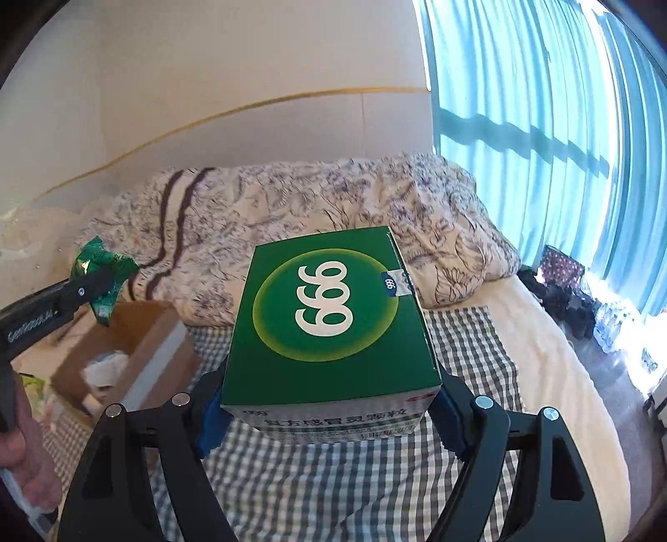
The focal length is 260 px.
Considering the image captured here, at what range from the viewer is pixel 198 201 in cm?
78.2

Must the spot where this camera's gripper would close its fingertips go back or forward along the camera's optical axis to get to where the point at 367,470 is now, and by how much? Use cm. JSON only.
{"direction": "forward", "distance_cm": 13.8}

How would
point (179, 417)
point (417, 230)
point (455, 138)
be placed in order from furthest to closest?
point (455, 138) → point (417, 230) → point (179, 417)

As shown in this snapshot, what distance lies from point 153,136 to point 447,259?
1654 millimetres

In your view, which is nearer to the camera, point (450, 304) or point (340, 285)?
point (340, 285)

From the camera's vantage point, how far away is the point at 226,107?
1017mm

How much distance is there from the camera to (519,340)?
1.296 feet

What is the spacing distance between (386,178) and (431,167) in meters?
0.164

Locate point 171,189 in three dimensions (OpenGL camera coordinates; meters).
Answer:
(-0.598, 0.335, -0.776)

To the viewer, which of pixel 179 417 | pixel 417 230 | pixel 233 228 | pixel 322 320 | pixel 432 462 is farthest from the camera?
pixel 233 228

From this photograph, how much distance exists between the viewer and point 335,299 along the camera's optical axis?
0.334 feet

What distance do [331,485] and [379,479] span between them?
63 millimetres

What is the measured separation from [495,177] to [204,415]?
1566mm

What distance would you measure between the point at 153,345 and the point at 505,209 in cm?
166.9

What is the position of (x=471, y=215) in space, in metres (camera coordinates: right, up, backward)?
(0.357, 0.166, -0.582)

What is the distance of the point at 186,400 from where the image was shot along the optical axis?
0.071 metres

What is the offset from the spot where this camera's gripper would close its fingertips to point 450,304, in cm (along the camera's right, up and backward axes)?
(24.4, -1.4, -37.0)

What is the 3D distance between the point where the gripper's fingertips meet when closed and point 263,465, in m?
0.292

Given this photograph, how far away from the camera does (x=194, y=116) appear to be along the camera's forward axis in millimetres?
1034

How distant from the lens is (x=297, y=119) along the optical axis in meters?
1.045

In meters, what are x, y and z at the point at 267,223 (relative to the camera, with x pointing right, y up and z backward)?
(-0.191, 0.165, -0.728)

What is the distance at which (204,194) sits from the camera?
79.2cm

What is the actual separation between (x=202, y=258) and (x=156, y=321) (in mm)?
381

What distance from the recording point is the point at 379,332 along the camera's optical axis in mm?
88

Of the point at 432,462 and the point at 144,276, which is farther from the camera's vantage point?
the point at 144,276

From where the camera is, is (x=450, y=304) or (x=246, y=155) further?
(x=246, y=155)

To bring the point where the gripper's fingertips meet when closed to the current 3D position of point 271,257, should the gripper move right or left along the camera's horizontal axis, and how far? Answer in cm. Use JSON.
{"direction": "left", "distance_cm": 3.2}
